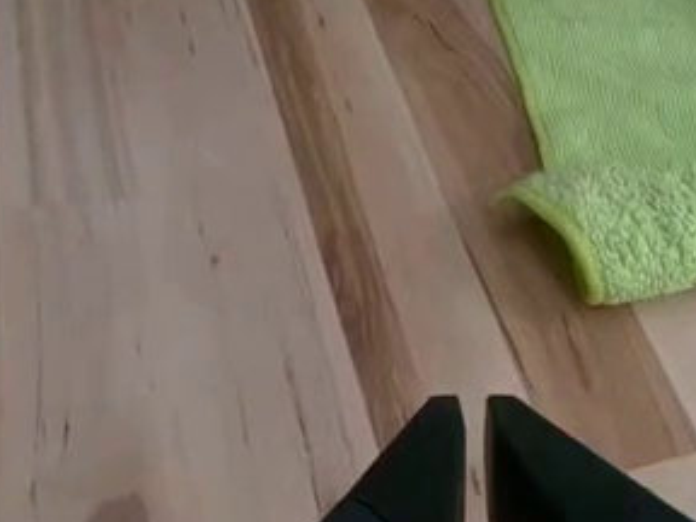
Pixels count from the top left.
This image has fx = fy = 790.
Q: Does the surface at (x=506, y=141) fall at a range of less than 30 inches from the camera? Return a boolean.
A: True
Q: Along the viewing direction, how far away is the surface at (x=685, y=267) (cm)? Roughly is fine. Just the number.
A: 23
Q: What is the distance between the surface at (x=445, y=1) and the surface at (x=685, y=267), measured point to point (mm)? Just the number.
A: 152
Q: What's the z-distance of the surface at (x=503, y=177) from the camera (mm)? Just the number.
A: 262
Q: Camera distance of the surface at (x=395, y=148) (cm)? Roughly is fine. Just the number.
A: 27
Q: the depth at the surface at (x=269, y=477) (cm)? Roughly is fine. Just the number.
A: 19
